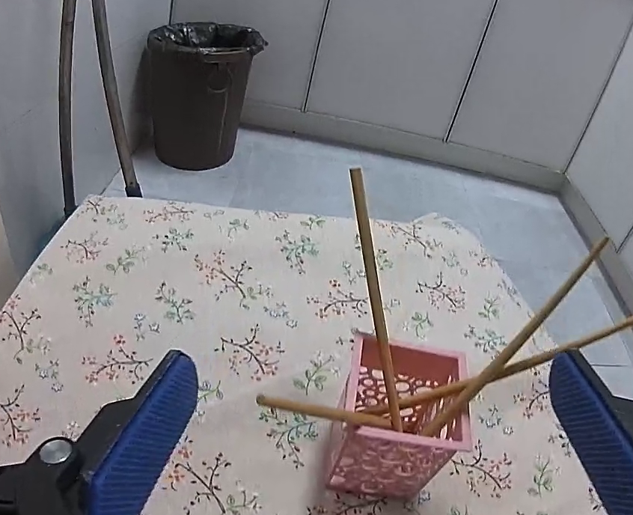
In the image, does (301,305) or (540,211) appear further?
(540,211)

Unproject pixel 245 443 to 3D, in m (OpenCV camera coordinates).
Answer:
(-0.057, 0.140, 0.328)

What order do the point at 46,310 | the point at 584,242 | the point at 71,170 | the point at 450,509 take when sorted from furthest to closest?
the point at 584,242, the point at 71,170, the point at 46,310, the point at 450,509

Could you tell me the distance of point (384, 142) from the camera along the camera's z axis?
1.25 m

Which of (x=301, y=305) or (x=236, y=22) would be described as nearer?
(x=301, y=305)

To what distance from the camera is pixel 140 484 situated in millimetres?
82

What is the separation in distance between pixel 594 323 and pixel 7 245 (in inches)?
42.27

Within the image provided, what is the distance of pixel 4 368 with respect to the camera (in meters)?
0.32

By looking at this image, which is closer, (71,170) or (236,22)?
(71,170)

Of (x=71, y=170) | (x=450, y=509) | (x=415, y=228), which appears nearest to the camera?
(x=450, y=509)

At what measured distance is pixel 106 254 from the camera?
43.7 centimetres

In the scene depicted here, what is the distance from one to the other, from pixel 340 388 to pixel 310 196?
28.89 inches

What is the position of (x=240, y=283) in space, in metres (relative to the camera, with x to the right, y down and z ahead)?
(-0.074, 0.025, 0.443)

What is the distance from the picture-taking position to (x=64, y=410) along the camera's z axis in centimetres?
31.1

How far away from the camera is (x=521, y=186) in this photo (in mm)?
1312

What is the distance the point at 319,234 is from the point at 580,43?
100.2 centimetres

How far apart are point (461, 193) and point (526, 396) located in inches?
35.27

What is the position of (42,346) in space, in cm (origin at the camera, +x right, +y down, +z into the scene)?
(-24.1, 7.9, 34.6)

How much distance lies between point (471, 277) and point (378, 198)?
0.63 m

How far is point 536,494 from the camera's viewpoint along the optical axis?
1.043ft

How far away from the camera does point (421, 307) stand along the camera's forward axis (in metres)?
0.46

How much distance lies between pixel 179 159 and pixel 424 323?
2.606 ft

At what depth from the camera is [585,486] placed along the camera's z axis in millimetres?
322
